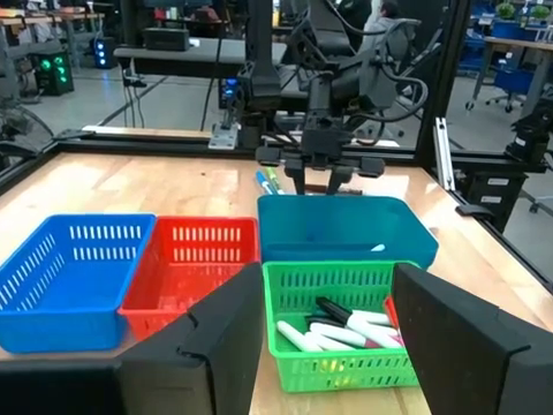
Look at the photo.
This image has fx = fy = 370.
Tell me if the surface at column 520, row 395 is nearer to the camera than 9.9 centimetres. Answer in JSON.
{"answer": true}

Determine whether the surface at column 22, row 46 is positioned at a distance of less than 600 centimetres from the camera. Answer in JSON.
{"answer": true}

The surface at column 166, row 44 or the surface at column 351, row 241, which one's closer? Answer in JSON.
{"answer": "surface at column 351, row 241"}

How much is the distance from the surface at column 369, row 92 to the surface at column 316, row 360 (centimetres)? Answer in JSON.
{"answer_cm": 32.5}

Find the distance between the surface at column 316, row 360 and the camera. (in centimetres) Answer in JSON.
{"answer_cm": 26.9}

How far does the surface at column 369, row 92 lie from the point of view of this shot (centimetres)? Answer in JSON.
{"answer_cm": 45.5}

